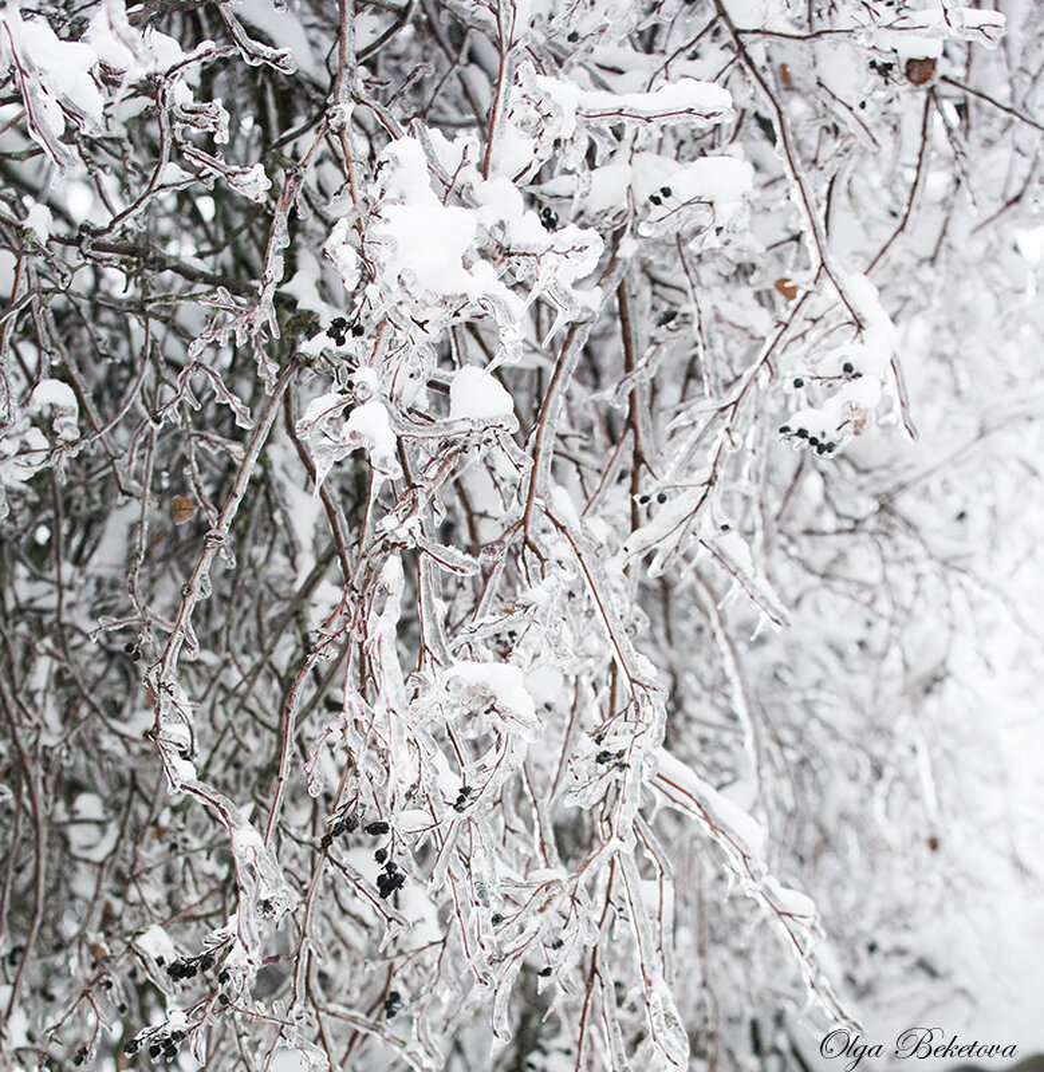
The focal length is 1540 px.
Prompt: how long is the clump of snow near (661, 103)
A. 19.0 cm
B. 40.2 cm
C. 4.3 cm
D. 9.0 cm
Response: D

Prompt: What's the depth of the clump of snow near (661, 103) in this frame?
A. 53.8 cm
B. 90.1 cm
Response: B

